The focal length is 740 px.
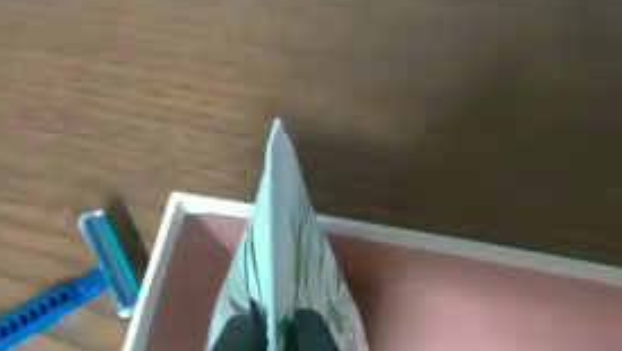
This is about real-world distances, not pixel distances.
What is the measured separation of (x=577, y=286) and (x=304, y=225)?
0.426 feet

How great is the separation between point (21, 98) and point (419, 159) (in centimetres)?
18.0

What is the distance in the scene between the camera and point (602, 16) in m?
0.314

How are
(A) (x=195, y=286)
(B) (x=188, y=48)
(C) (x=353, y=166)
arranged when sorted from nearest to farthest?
(A) (x=195, y=286) < (C) (x=353, y=166) < (B) (x=188, y=48)

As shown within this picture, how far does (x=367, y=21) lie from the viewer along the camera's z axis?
0.323 m

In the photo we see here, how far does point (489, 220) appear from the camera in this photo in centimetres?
29.3

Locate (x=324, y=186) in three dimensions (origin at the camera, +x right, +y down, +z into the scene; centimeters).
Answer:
(0.5, 0.4, 30.3)

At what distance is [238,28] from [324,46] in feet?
0.133

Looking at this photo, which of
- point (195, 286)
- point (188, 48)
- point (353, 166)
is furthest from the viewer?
point (188, 48)

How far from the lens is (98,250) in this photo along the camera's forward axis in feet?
0.940

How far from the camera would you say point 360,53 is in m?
0.318

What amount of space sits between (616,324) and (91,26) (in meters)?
0.251

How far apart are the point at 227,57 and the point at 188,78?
1.9 centimetres

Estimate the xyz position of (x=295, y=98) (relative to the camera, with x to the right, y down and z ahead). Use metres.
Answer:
(-0.007, -0.033, 0.315)

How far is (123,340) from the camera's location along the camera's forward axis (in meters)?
0.291

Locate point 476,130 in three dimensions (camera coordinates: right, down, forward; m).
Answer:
(0.067, -0.019, 0.304)

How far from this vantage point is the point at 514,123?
0.304 m

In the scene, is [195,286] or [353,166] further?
[353,166]

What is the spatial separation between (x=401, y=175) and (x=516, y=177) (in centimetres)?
4.5

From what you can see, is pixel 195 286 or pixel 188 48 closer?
pixel 195 286

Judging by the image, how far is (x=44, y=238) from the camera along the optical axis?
30.7cm

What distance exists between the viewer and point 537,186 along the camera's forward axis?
295 millimetres
